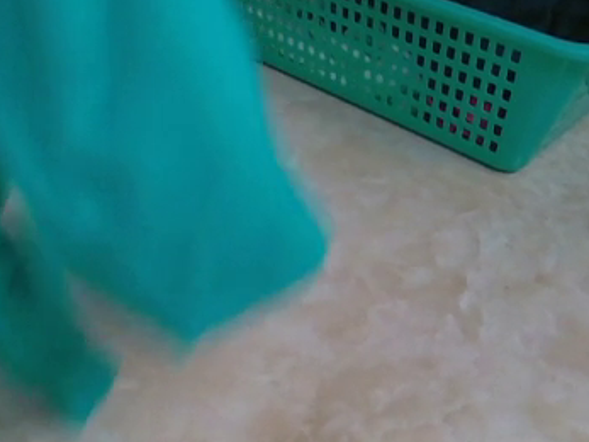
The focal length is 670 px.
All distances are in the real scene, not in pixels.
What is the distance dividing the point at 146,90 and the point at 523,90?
1.100ft

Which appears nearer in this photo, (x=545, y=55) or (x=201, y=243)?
(x=201, y=243)

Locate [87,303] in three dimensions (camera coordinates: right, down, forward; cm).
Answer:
(-10.5, 4.2, 33.2)

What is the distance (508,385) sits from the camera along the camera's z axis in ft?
1.04

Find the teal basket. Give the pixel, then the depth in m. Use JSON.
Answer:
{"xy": [413, 56], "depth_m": 0.463}

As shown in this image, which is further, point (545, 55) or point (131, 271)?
point (545, 55)

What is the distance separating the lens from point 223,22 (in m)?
0.14

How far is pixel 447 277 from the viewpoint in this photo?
37.7 centimetres

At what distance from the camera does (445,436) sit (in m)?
0.29

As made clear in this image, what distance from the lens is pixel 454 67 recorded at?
446mm

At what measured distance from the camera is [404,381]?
0.31 metres

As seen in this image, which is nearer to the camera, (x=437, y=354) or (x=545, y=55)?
(x=437, y=354)

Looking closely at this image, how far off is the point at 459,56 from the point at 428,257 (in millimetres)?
134

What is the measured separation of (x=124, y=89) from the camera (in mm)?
138

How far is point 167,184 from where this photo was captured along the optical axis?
14.3cm

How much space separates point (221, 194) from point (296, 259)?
0.076 feet

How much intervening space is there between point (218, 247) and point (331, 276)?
0.23 m

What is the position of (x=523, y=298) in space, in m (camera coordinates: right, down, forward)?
(0.126, 0.043, 0.369)
